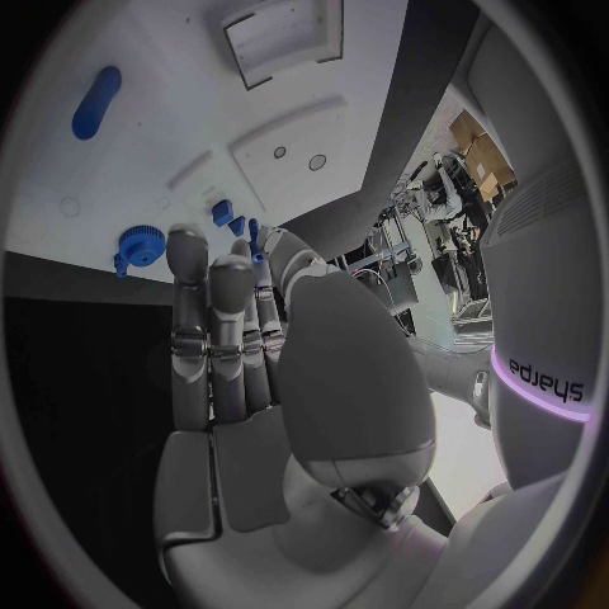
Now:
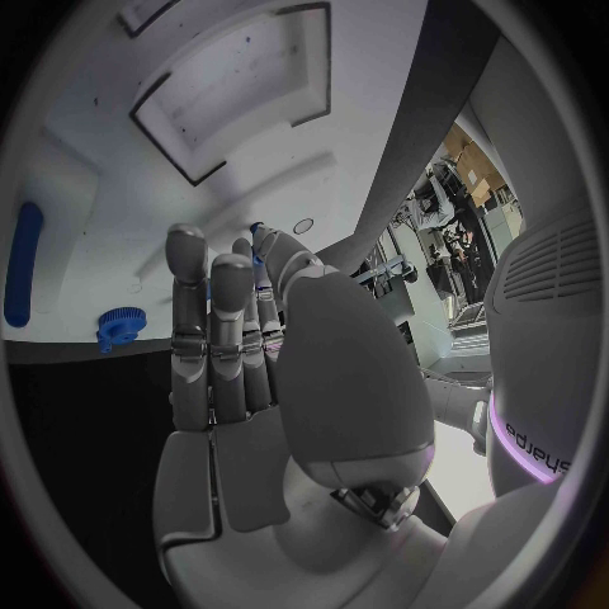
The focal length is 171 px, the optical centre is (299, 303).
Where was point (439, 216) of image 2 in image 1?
[447, 208]
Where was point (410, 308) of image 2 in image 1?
[414, 296]
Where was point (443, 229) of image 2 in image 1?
[450, 221]
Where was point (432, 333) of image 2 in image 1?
[434, 326]
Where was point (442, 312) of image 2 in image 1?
[445, 306]
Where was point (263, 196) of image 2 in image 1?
[289, 122]
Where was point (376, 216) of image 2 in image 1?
[381, 175]
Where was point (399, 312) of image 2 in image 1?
[402, 298]
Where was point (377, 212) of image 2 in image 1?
[382, 171]
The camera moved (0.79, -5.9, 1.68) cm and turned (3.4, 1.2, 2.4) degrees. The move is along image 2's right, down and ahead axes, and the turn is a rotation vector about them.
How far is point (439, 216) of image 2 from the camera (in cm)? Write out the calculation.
Same point in image 1: (447, 208)
Lens distortion: too large to triangulate
Depth by eye ≈ 192.9 cm
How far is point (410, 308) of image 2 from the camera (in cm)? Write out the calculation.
Same point in image 1: (414, 296)
Lens distortion: too large to triangulate
Depth by eye ≈ 142.0 cm
